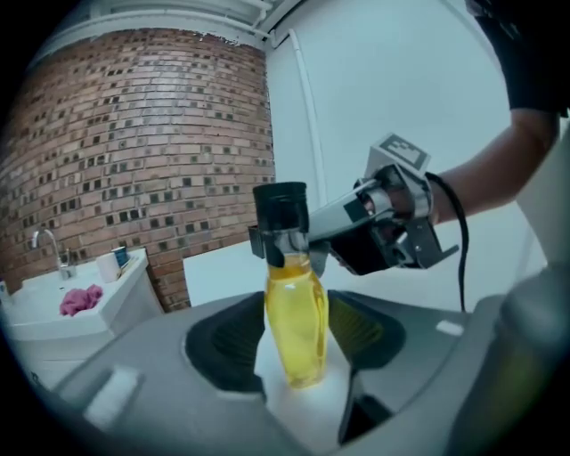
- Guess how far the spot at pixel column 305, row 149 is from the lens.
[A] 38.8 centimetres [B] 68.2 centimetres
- B
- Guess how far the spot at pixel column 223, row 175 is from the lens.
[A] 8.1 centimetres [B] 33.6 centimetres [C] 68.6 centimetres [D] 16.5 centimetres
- C
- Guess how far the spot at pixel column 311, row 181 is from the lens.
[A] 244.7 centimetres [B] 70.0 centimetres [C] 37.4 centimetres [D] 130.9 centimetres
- B
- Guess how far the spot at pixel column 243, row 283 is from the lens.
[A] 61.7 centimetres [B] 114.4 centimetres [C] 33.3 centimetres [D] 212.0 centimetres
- C
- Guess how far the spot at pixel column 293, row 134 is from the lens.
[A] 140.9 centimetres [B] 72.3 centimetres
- B
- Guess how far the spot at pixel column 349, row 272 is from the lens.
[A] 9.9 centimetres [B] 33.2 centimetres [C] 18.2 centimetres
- B
